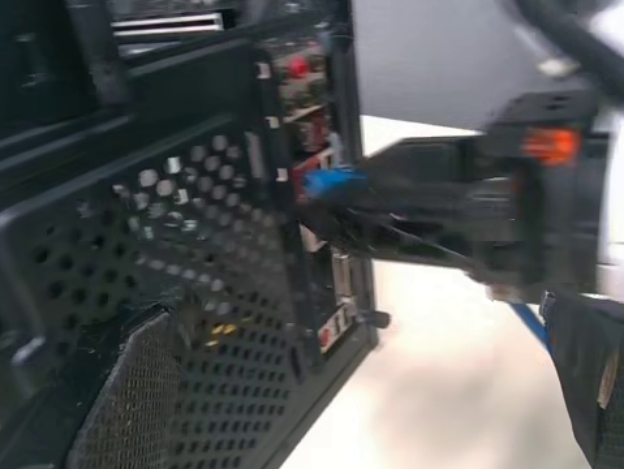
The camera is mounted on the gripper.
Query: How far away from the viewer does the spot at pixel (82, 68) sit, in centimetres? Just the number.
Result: 13.7
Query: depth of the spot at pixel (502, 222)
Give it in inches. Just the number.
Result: 5.6
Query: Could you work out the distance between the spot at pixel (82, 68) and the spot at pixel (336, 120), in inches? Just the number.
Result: 4.8
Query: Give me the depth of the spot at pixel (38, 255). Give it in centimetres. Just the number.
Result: 13.3
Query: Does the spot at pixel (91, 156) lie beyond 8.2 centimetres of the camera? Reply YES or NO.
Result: YES
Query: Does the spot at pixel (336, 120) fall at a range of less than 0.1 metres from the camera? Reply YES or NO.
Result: NO
